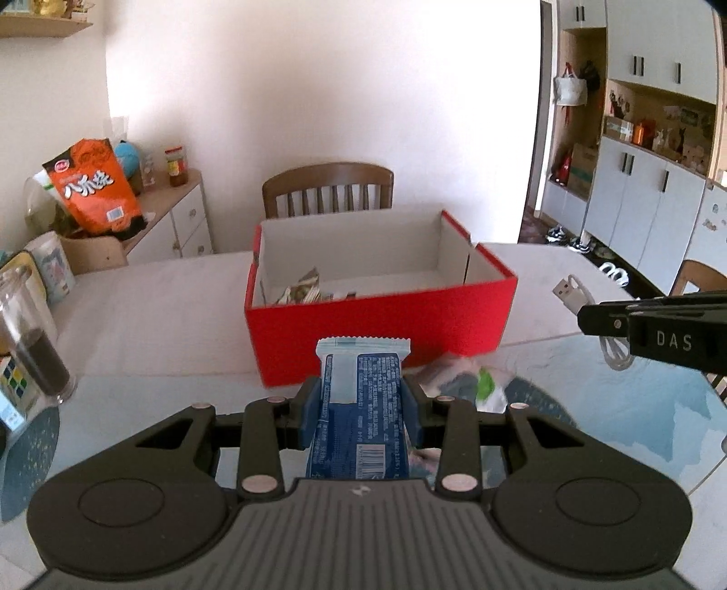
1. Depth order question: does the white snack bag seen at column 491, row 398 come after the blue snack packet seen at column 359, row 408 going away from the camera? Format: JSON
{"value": true}
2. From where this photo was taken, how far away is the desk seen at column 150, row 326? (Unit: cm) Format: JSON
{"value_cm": 43.1}
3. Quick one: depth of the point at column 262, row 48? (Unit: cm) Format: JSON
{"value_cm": 84.6}
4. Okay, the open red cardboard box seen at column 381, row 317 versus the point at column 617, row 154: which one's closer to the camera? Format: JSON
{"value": "open red cardboard box seen at column 381, row 317"}
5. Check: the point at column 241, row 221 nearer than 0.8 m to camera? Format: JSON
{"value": false}
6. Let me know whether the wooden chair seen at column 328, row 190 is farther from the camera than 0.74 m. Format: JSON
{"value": true}
